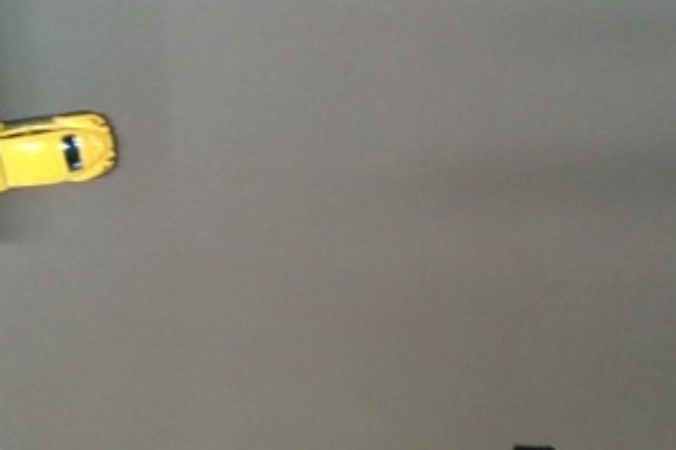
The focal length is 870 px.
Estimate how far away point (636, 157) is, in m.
0.591
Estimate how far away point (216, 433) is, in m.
0.667
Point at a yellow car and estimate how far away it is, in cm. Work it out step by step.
Location: (52, 148)
Edge pixels: (33, 120), (42, 184)
Size in pixels = sqrt((42 - 33)^2 + (184 - 120)^2) = 65 px
Real size: about 4.4 cm
Depth = focal length * real size / size in pixels = 870 * 4.4 / 65 = 58.9 cm
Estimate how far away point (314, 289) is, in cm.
63.0
